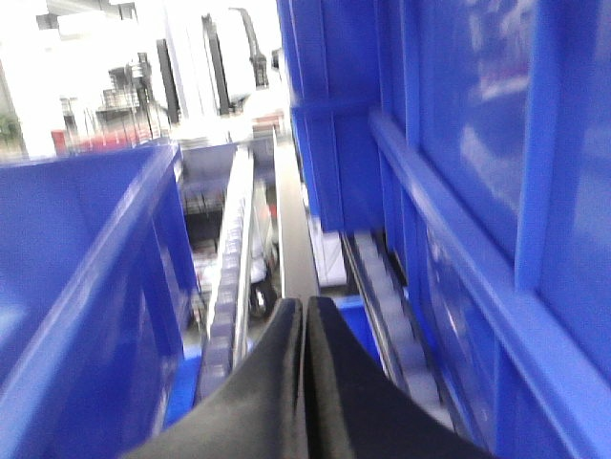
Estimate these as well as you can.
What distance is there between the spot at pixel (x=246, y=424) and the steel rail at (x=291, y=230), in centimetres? 52.1 centimeters.
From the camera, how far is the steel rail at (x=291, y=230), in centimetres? 58.7 centimeters.
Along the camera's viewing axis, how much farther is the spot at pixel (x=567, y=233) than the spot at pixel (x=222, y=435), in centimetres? 10.4 centimeters.
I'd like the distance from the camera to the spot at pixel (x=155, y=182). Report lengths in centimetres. 37.7 centimeters.
